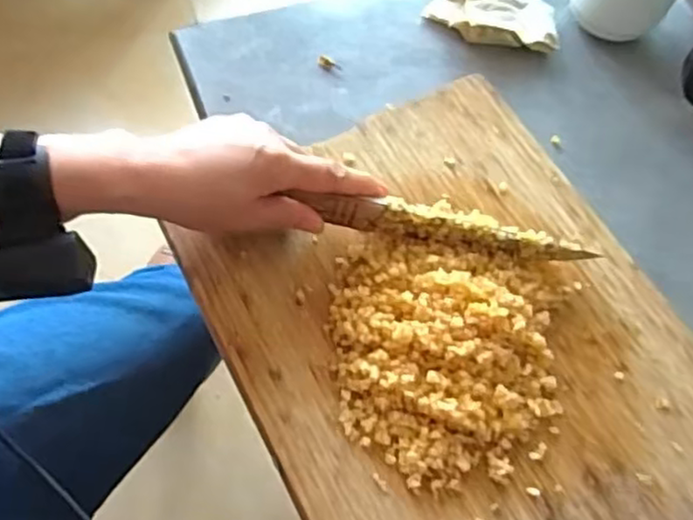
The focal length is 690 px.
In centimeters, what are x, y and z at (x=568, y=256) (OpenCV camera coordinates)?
(14.0, -0.2, 47.5)

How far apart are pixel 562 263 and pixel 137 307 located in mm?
329

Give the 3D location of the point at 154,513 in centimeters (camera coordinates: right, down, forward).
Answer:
(-28.5, 37.2, 97.9)

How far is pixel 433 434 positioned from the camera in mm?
413

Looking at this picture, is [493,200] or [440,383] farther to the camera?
[493,200]

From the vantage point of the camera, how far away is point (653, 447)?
1.443ft

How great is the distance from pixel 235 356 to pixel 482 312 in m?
0.154

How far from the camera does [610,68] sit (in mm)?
619

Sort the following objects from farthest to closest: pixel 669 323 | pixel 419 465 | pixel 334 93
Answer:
pixel 334 93 > pixel 669 323 > pixel 419 465

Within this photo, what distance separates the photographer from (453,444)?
417 mm

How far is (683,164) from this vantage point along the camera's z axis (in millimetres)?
586

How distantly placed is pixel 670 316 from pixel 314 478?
0.262m

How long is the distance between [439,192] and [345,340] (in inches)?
5.35

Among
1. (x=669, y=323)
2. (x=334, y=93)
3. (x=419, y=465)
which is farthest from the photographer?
(x=334, y=93)

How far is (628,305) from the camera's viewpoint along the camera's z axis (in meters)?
0.485

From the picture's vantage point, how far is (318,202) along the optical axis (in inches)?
17.34

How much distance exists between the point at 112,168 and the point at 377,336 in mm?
187

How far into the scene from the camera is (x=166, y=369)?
1.837 feet

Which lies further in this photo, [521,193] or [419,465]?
[521,193]

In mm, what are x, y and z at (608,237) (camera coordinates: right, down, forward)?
(176, -15, 507)

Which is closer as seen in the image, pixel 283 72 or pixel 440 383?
pixel 440 383

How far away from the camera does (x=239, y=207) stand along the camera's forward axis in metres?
0.405

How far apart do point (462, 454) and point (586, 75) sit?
1.178 feet
